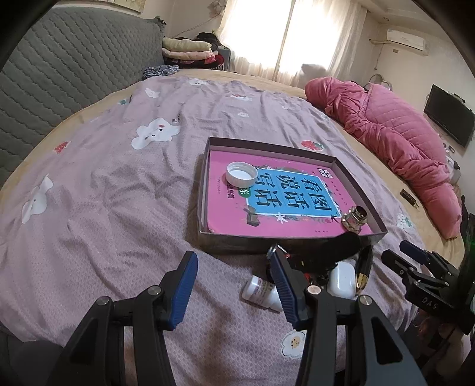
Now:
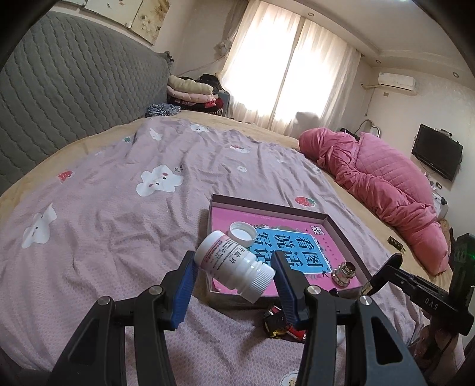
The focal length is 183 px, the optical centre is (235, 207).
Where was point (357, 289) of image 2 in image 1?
[368, 237]
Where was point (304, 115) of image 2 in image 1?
[310, 67]
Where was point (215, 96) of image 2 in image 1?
[215, 53]
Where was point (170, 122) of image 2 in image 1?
[168, 80]
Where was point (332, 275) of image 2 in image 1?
[342, 220]
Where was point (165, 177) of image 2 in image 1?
[161, 128]
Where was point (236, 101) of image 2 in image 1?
[238, 56]
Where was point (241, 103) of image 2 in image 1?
[243, 57]
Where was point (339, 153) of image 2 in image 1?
[347, 101]
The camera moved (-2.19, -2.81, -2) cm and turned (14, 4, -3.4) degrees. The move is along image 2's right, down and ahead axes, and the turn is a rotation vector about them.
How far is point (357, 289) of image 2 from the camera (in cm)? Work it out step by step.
In image 1: (368, 237)
Lens distortion: too large to triangulate
Estimated depth ≈ 23.8 cm
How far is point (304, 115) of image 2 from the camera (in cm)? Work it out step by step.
In image 1: (310, 67)
Lens distortion: too large to triangulate
Estimated depth ≈ 263.7 cm
